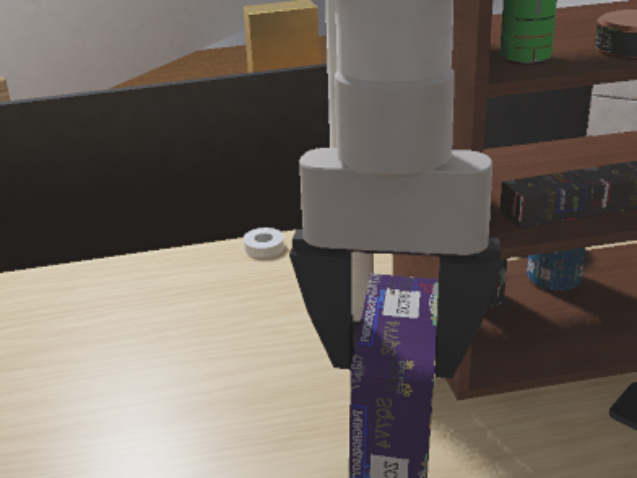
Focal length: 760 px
Question: What's the depth to the box located at 585,192?
Answer: around 89.9 centimeters

Question: Is pixel 189,171 or is pixel 580,366 the farther one from the camera?
Answer: pixel 189,171

Question: between pixel 400,355 and pixel 108,447 which is further from camera
Answer: pixel 108,447

Question: From the camera, how far is pixel 571,311?
Answer: around 108.7 centimeters

Question: Estimate the distance from the camera to pixel 551,288.
Answer: around 112.3 centimeters

Question: How much distance separates the camera from pixel 611,156?
Answer: around 106.3 centimeters

